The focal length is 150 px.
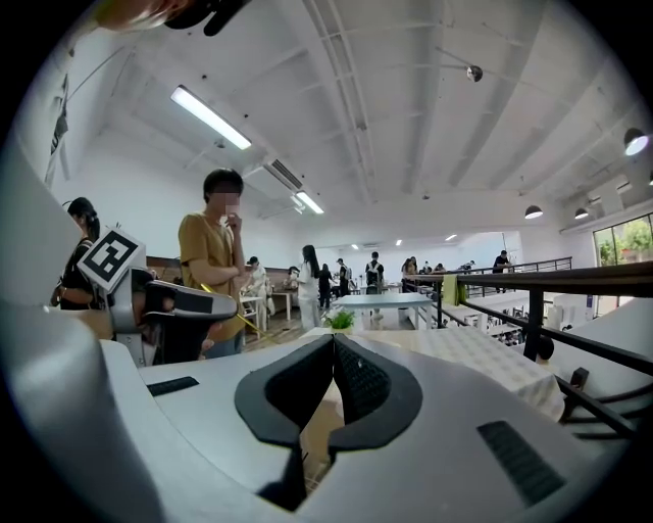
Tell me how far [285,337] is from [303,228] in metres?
3.580

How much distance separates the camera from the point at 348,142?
7.480 feet

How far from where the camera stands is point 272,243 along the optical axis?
4.059 metres

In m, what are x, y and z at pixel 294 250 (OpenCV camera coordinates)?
(-1.244, -0.295, 4.934)

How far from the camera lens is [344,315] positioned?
70.7 cm

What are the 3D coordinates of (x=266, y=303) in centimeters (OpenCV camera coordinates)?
(-127.3, 85.6, 279.3)

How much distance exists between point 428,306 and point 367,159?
2807 millimetres

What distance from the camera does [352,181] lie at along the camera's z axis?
3503mm

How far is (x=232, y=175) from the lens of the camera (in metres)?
0.641

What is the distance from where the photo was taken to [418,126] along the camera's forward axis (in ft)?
6.331

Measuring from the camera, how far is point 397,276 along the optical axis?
4554 mm

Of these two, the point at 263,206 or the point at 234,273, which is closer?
the point at 234,273

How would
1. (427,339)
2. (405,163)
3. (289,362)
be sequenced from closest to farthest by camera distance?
(289,362)
(427,339)
(405,163)

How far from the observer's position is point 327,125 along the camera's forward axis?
1978mm

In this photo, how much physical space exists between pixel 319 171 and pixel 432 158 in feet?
8.163

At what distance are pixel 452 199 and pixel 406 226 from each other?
1591mm

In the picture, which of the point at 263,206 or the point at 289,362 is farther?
the point at 263,206

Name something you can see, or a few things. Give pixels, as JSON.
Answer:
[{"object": "white ceiling", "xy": [409, 123]}]
